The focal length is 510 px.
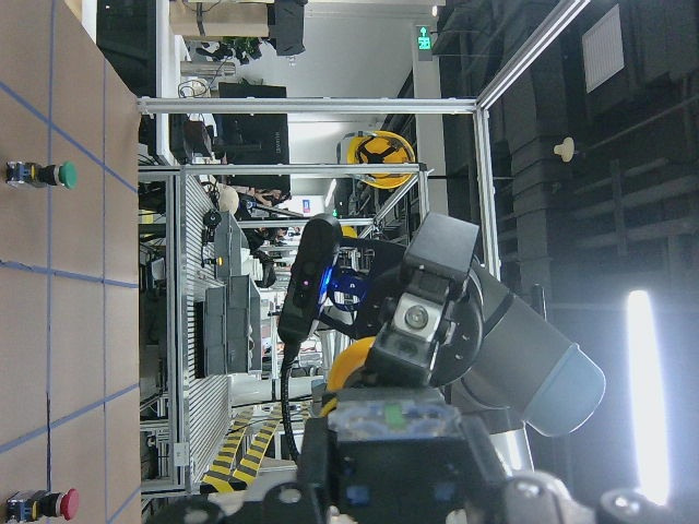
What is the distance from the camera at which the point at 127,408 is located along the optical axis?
3.567 ft

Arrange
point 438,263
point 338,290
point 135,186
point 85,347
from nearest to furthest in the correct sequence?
point 438,263 → point 338,290 → point 85,347 → point 135,186

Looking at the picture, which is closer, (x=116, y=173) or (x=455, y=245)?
(x=455, y=245)

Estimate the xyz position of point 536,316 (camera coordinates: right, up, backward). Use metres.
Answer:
(0.147, -0.045, -0.420)

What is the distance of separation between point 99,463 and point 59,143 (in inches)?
22.45

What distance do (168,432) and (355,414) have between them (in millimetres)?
1701

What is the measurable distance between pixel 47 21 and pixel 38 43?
0.06 metres

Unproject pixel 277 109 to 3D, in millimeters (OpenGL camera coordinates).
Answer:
(-215, 407, -1368)

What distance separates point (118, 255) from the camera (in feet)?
3.56

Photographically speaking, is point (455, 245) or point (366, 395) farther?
point (455, 245)

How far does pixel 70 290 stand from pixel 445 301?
2.677 feet

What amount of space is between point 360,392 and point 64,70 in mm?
933

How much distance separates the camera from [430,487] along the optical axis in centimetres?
13.4

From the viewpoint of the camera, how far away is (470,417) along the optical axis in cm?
14.3

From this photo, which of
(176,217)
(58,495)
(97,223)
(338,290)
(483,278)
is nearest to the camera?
(338,290)

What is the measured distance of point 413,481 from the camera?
0.439 feet

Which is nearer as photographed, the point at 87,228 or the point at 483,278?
the point at 483,278

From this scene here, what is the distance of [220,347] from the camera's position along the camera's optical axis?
2015 millimetres

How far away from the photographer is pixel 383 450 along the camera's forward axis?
0.439 feet

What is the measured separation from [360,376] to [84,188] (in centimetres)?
90.5

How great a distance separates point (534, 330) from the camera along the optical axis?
414 millimetres

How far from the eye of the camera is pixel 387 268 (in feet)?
1.05

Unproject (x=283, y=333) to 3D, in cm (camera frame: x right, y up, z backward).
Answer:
(-4.7, -4.5, -31.8)
